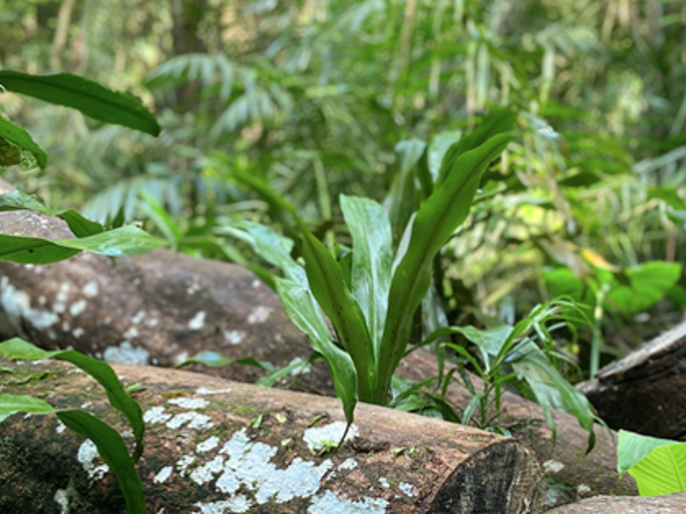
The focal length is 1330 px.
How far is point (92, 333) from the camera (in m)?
2.356
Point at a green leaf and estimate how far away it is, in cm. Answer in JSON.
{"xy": [434, 239], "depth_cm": 183.0}
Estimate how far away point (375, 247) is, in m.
1.908
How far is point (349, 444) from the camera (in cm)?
159.7
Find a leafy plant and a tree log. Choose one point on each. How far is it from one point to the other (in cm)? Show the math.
Leafy plant: at (375, 269), depth ~ 189.1 cm
Tree log: at (234, 477), depth ~ 158.9 cm
Difference across the image ~ 31.5 cm
Depth difference = 189.1 - 158.9 = 30.2 cm
Distance = sqrt(difference across the image**2 + depth difference**2) = sqrt(31.5**2 + 30.2**2) = 43.6 cm
